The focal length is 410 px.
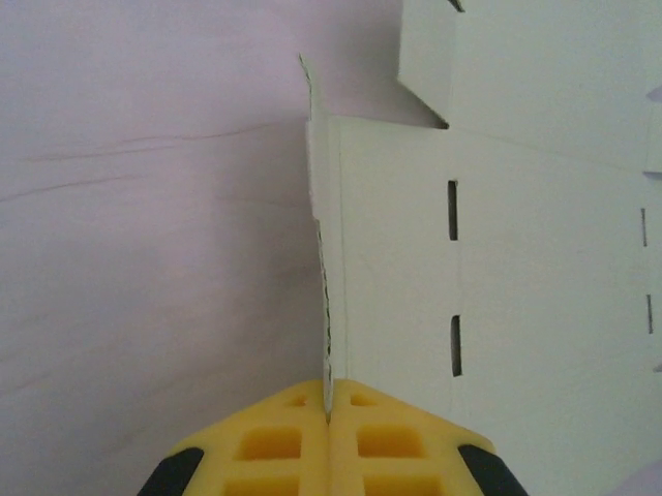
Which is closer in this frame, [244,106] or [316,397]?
[316,397]

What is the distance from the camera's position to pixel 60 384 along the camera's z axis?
0.083 metres

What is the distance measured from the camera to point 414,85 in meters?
0.127

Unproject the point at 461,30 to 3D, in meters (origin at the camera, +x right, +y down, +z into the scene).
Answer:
(0.050, -0.080, 0.147)

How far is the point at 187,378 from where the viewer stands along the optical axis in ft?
0.312

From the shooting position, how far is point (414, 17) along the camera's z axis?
0.126 metres

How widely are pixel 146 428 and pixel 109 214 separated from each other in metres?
0.048

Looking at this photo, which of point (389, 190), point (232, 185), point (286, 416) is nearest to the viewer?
point (286, 416)

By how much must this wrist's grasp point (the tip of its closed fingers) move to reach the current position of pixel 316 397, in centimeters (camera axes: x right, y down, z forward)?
(-0.3, -0.6, -1.2)

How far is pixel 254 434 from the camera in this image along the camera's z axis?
0.070 meters

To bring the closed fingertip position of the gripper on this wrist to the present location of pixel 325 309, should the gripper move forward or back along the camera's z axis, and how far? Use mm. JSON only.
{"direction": "forward", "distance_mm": 20}

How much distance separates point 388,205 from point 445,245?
0.026m

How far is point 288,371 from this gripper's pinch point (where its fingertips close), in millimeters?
18

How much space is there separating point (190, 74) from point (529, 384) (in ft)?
0.508

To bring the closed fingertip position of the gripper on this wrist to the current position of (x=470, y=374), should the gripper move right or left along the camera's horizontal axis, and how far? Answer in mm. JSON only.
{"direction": "right", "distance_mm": 48}

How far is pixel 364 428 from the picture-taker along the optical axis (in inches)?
2.74

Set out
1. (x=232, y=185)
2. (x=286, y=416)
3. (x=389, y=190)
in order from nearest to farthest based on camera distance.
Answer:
(x=286, y=416) → (x=232, y=185) → (x=389, y=190)

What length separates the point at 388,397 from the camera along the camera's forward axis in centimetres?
8.0

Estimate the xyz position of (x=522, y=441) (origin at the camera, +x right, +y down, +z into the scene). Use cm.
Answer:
(7.3, 7.1, 14.9)

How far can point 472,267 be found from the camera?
0.464 feet

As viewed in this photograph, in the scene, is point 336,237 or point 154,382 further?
point 336,237

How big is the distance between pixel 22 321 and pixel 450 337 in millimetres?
116

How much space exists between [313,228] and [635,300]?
18.0 cm

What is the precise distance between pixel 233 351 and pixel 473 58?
0.133m

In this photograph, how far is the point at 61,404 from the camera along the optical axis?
8.3 cm

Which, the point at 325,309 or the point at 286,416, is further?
the point at 325,309

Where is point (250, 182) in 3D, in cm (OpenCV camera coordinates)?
(-1.9, -1.7, 10.6)
